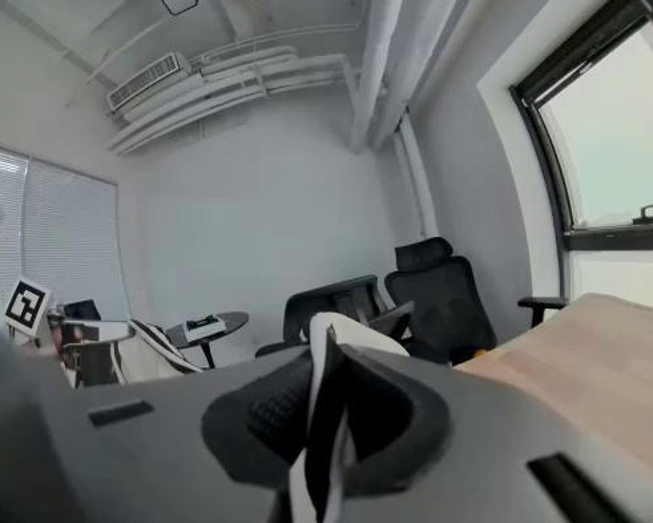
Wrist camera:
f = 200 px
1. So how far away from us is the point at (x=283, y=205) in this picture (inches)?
74.6 inches, roughly.
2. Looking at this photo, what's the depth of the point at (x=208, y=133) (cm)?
188.0 centimetres or so.
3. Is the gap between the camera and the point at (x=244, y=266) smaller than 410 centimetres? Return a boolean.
True
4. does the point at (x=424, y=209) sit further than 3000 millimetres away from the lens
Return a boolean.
False
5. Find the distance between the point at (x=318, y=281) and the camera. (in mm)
About 1929 millimetres from the camera.
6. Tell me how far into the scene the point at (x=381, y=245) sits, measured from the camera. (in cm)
It's about 188.7 centimetres away.
